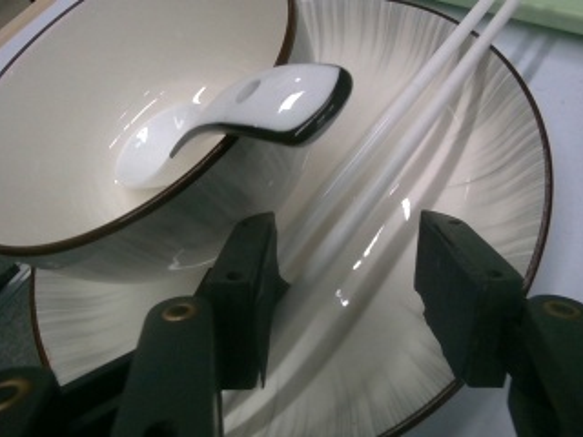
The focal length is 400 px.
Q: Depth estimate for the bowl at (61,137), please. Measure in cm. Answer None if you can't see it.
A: 15.5
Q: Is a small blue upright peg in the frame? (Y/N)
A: N
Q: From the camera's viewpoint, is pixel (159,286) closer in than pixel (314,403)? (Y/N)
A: N
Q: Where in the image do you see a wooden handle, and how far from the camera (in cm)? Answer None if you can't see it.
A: None
